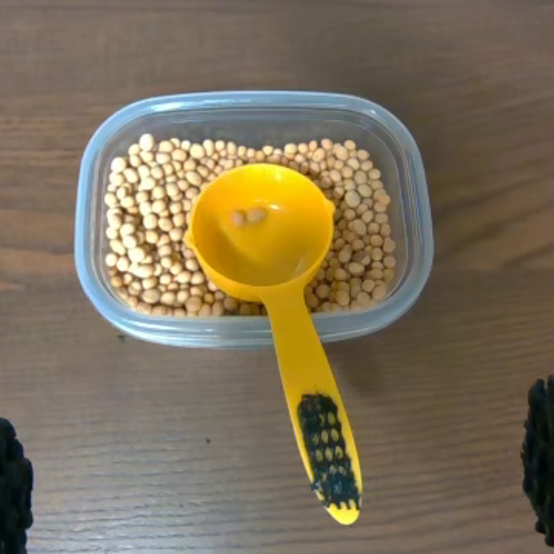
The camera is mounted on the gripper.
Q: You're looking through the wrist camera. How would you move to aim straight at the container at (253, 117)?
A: Left: 3 mm; up: 39 mm.
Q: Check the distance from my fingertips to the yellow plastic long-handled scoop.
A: 160 mm.
